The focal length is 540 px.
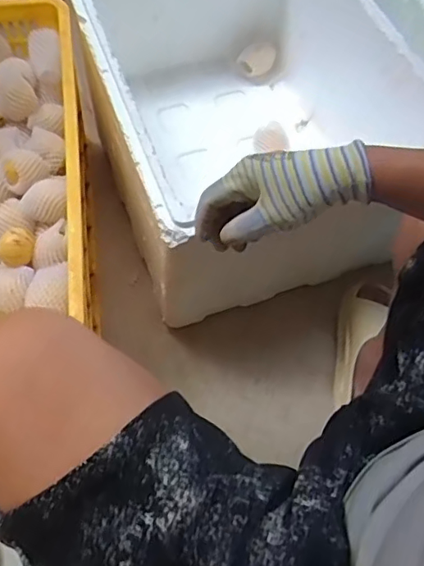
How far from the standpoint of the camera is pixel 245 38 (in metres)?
1.119

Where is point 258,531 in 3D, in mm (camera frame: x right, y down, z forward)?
(31, 169, 388)

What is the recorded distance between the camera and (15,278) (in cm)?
67.8

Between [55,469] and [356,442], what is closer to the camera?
[55,469]

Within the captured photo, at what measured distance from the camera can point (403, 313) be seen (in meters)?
0.592

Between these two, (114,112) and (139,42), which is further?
(139,42)

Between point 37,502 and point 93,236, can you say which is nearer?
point 37,502

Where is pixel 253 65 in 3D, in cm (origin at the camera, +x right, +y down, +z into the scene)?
(8.8, -46.6, 114.8)

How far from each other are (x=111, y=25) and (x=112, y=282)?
0.522 meters

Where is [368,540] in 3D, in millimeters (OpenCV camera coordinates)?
(97, 160, 361)

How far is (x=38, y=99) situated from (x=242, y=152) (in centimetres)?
41.5

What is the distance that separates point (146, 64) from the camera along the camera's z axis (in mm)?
1136

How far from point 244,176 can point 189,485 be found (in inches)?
9.71

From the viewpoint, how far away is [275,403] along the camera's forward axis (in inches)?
34.09

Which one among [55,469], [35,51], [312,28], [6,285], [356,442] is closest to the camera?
[55,469]

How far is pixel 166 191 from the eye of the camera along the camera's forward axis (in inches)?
25.97

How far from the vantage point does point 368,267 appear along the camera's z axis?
0.962 m

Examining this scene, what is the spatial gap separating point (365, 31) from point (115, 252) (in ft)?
1.791

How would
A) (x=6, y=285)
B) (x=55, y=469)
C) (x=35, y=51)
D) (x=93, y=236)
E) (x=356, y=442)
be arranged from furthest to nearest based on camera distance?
(x=93, y=236), (x=35, y=51), (x=6, y=285), (x=356, y=442), (x=55, y=469)

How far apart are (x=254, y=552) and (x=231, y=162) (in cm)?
78.5

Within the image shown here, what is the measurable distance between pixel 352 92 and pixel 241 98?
275 millimetres

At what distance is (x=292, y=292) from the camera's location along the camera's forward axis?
3.140 feet

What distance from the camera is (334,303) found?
3.132ft
